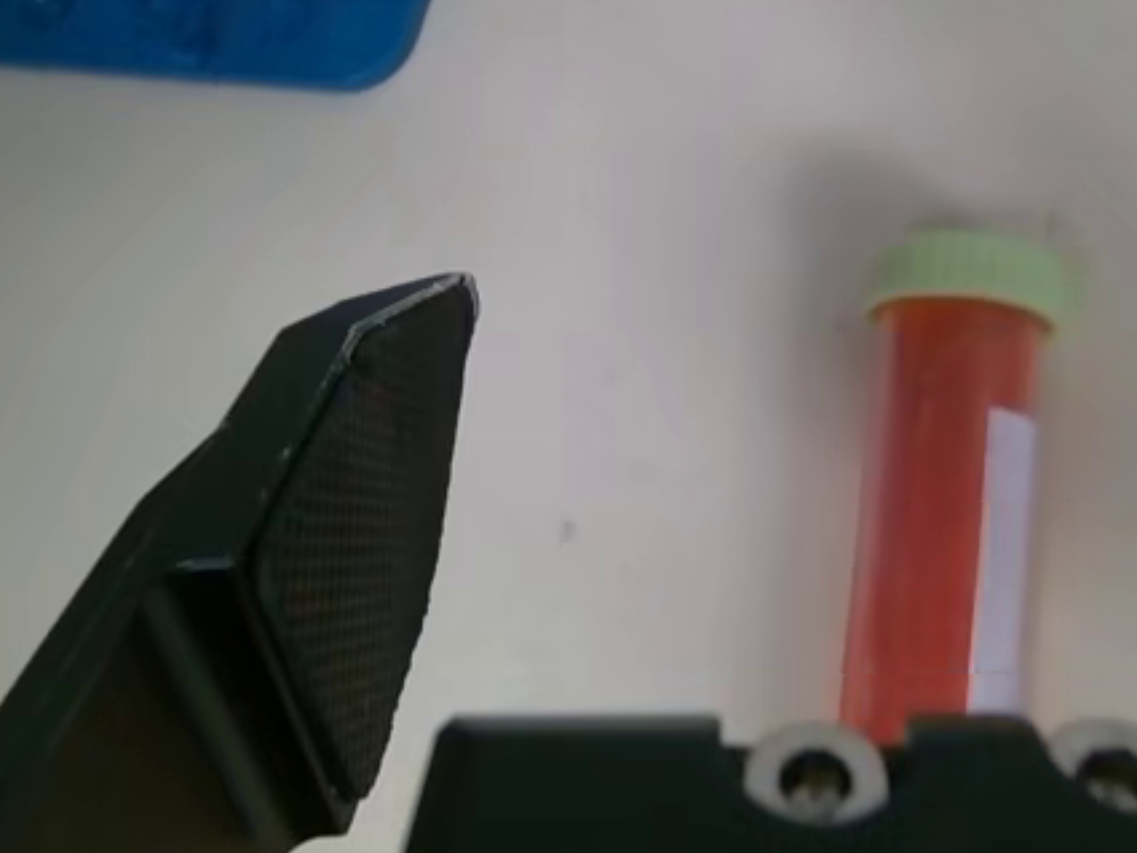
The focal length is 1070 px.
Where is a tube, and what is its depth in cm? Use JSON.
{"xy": [948, 501], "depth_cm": 17.2}
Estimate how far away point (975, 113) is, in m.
0.217
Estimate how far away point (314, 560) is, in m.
0.068
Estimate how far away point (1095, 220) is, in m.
0.204
